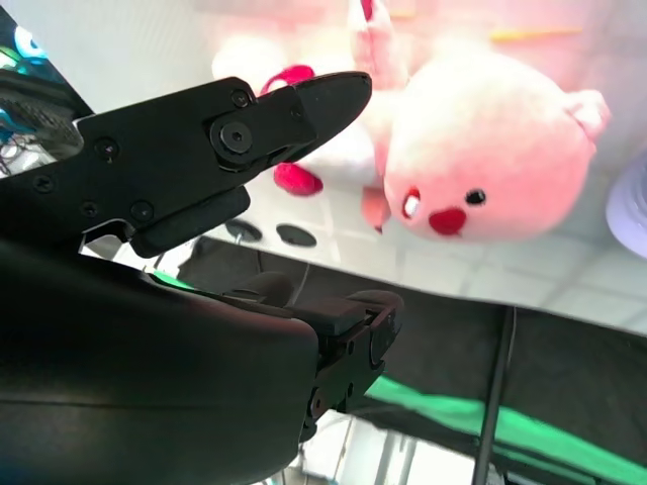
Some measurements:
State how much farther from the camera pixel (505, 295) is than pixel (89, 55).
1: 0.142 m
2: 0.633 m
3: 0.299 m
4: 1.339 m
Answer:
1
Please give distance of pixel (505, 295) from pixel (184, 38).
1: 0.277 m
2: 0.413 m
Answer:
2
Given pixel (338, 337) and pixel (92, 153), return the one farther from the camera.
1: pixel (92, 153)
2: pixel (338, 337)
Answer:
2
